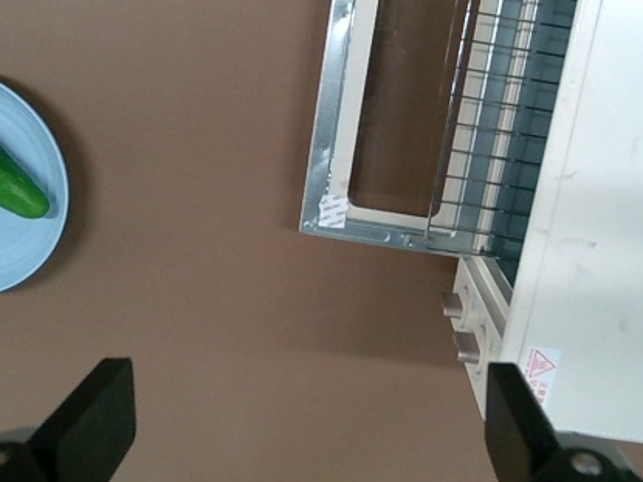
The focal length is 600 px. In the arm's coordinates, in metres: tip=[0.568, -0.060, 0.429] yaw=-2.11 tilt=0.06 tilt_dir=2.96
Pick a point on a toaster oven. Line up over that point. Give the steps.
Toaster oven: at (594, 110)
Going straight down, the gripper lands at: (340, 135)
Offset right in the image ≈ 0.160 m
Offset up in the image ≈ 0.037 m
Image right, in the arm's axes = (cos(yaw), sin(yaw)) = (cos(-2.11), sin(-2.11)) = (-0.513, -0.858)
Image up, in the arm's axes = (-sin(yaw), cos(yaw)) = (0.858, -0.513)
Move = offset right × image right + offset up × image up = 0.160 × (-0.513, -0.858) + 0.037 × (0.858, -0.513) = (-0.050, -0.156) m
New position = tip + move = (0.568, -0.060) + (-0.050, -0.156) = (0.518, -0.216) m
Distance to move = √((-0.050)² + (-0.156)²) = 0.164 m
Lined up already (within 0.02 m)? 0.164 ≥ 0.02, so no
